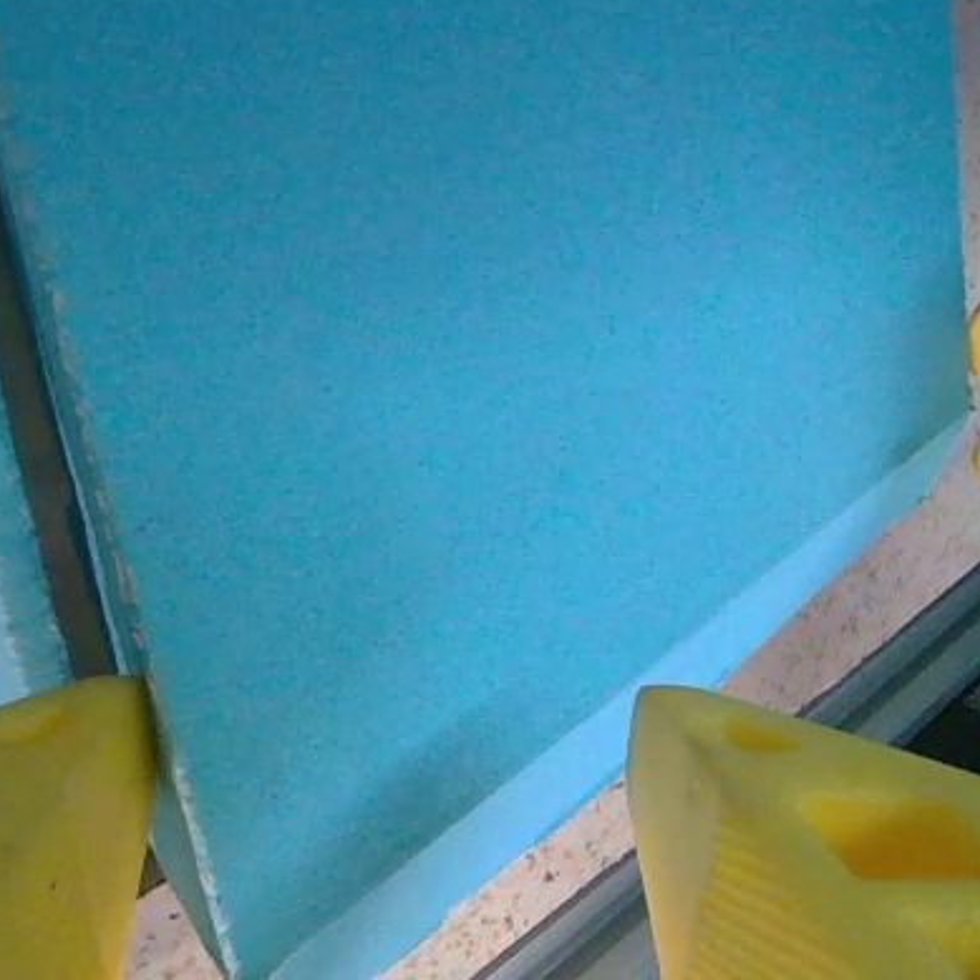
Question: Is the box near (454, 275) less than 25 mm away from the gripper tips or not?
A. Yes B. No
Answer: B.

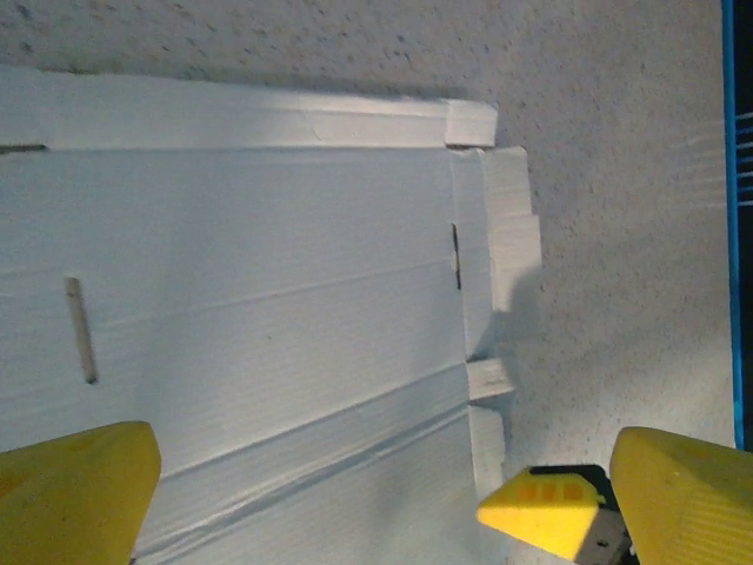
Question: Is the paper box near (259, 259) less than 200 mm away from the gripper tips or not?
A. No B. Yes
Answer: B.

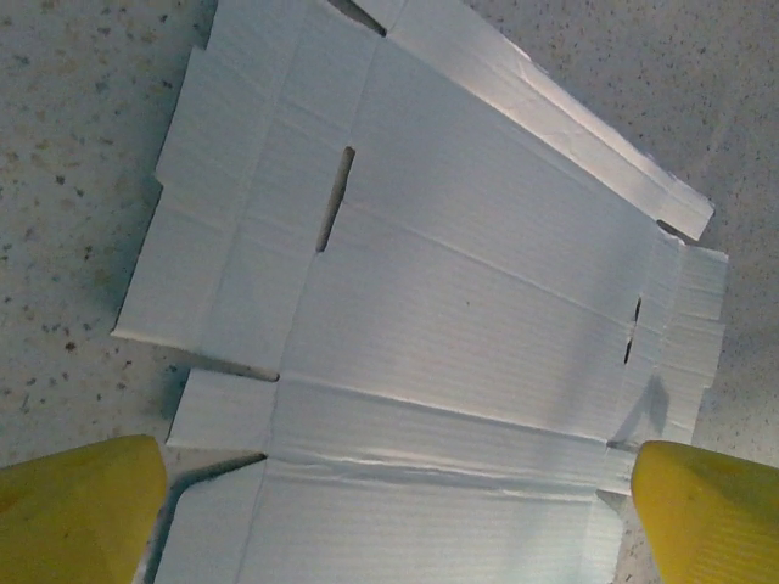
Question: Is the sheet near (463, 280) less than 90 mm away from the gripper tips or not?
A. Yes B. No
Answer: B.

